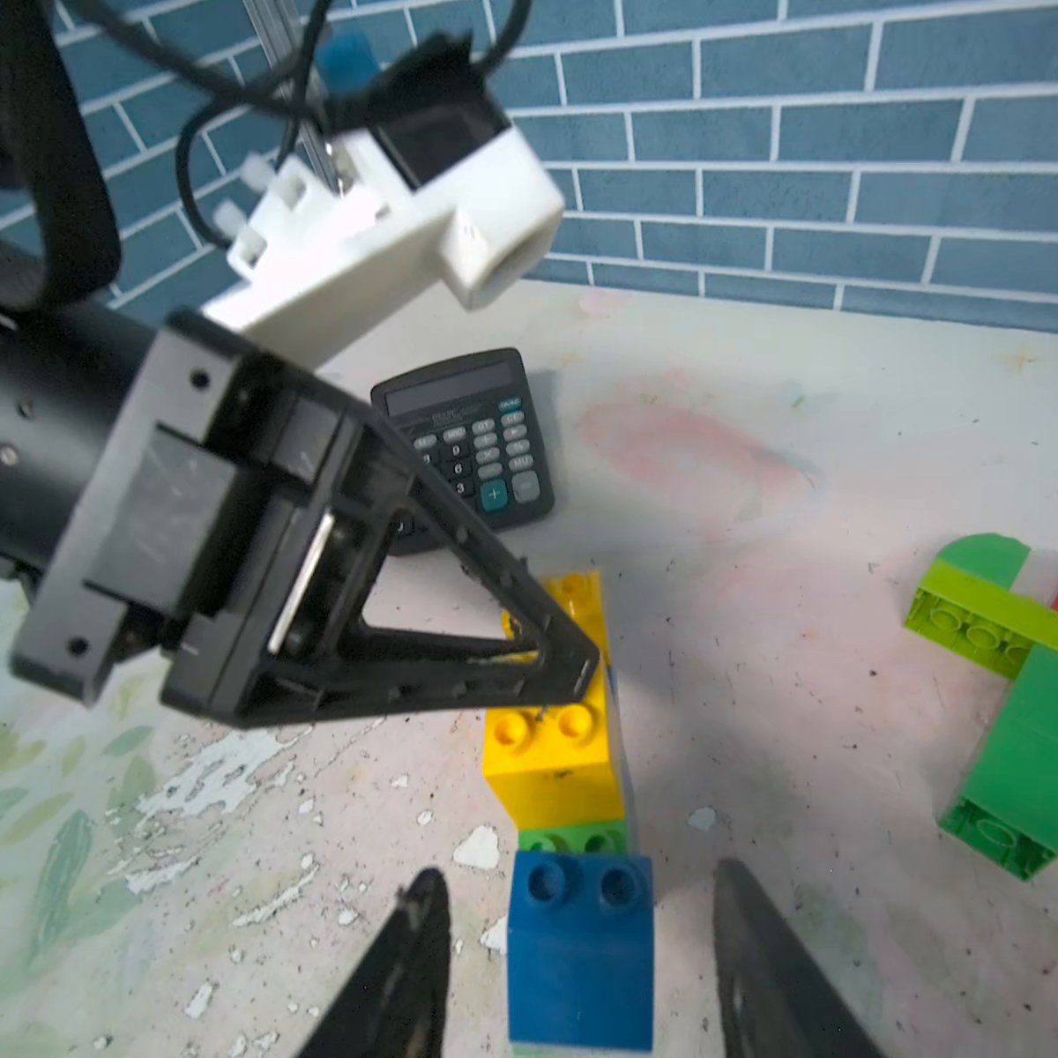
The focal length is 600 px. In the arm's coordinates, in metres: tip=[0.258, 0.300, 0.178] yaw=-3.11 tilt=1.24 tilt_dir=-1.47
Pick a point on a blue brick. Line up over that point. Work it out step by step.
Blue brick: pixel (578, 960)
Spot straight below the gripper: (608, 957)
Error right in the picture ≈ -0.006 m
Error up in the picture ≈ 0.000 m
Picture right, in the arm's axes = (cos(yaw), sin(yaw)) = (cos(-3.11), sin(-3.11)) = (-1.000, -0.032)
Picture up, in the arm's axes = (-sin(yaw), cos(yaw)) = (0.032, -1.000)
Move = error right × picture right + error up × picture up = -0.006 × (-1.000, -0.032) + 0.000 × (0.032, -1.000) = (0.006, 0.000) m
Goal = tip + move = (0.258, 0.300) + (0.006, 0.000) = (0.264, 0.300) m
Distance to move = √(0.006² + 0.000²) = 0.006 m
Lined up already (within 0.02 m)? 0.006 < 0.02, so yes
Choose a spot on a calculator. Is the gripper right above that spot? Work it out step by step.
Calculator: pixel (471, 439)
Spot straight below the gripper: (608, 957)
Error right in the picture ≈ -0.101 m
Error up in the picture ≈ 0.321 m
Picture right, in the arm's axes = (cos(yaw), sin(yaw)) = (cos(-3.11), sin(-3.11)) = (-1.000, -0.032)
Picture up, in the arm's axes = (-sin(yaw), cos(yaw)) = (0.032, -1.000)
Move = error right × picture right + error up × picture up = -0.101 × (-1.000, -0.032) + 0.321 × (0.032, -1.000) = (0.111, -0.318) m
Goal = tip + move = (0.258, 0.300) + (0.111, -0.318) = (0.369, -0.018) m
Distance to move = √(0.111² + (-0.318)²) = 0.337 m
Lined up (within 0.02 m)? 0.337 ≥ 0.02, so no
